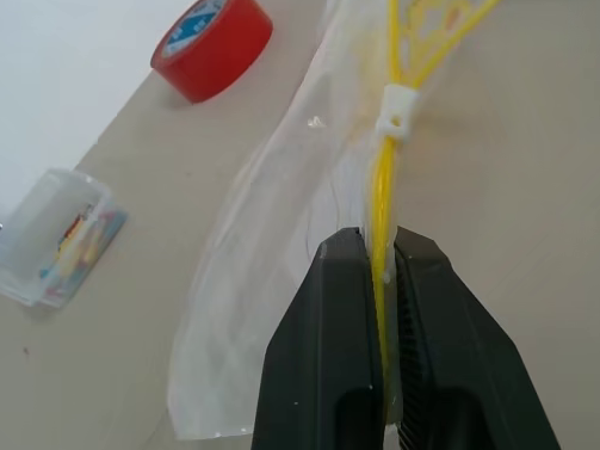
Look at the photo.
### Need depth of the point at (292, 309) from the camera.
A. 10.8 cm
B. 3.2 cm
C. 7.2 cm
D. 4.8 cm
C

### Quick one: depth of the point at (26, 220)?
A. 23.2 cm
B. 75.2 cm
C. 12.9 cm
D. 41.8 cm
D

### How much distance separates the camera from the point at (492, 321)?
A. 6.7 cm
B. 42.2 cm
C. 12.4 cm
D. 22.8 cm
A

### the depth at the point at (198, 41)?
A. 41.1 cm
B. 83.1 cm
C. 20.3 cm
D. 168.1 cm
A

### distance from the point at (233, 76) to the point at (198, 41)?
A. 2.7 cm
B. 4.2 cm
B

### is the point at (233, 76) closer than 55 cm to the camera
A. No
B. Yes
B

